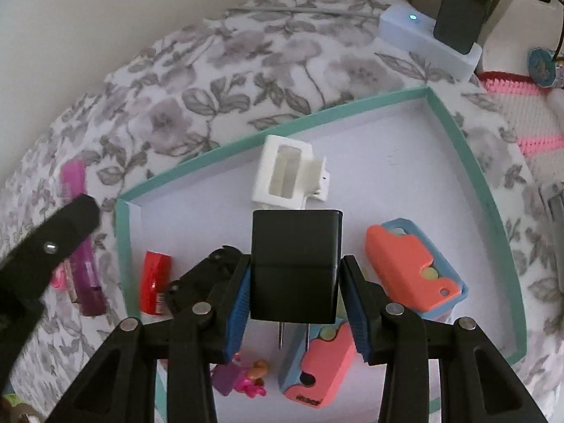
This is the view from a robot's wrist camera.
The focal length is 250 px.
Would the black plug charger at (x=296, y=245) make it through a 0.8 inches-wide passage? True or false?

false

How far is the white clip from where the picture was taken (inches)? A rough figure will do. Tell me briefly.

Relative to the camera, the white clip sits at a depth of 7 inches.

